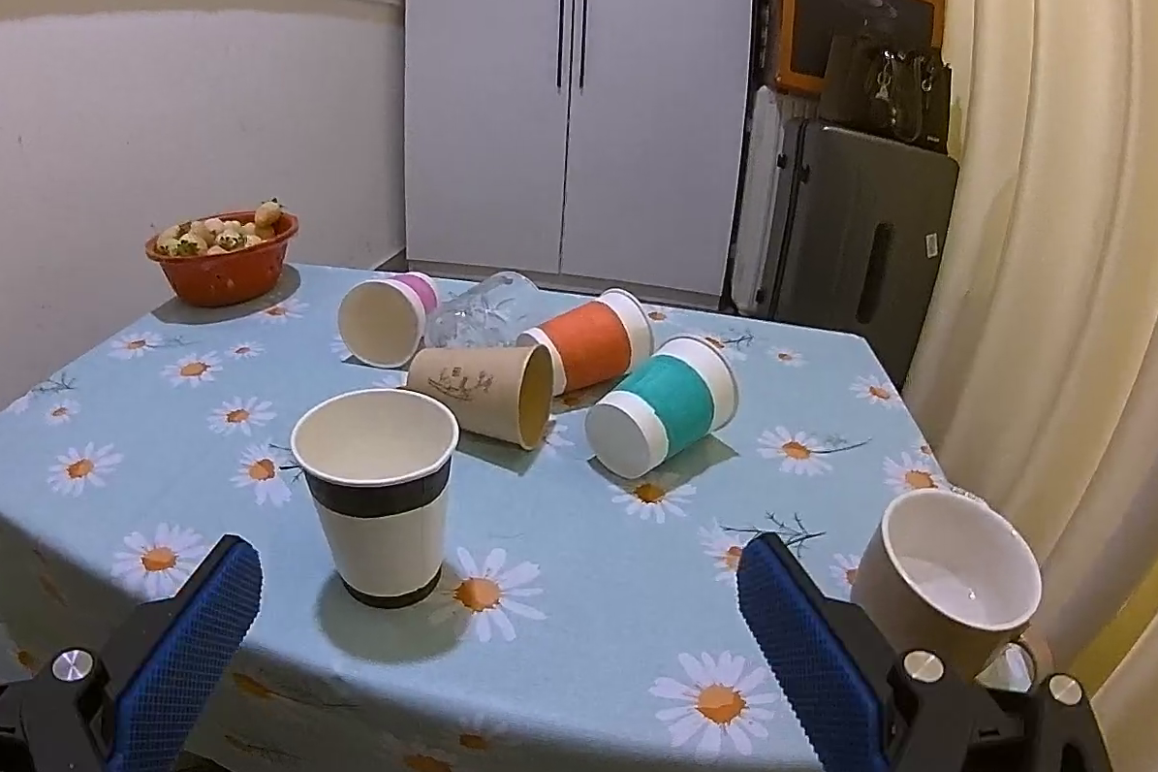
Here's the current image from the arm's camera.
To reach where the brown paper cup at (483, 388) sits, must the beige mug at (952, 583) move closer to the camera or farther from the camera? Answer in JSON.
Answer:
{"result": "farther"}
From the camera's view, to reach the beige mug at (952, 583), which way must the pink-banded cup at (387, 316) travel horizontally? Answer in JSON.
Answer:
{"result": "right"}
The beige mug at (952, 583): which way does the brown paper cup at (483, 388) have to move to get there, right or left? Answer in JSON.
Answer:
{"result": "right"}
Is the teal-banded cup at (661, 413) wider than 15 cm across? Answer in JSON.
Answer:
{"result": false}
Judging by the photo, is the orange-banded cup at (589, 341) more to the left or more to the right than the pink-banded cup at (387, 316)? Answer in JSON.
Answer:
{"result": "right"}
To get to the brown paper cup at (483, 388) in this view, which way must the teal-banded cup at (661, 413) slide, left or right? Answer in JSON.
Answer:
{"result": "left"}
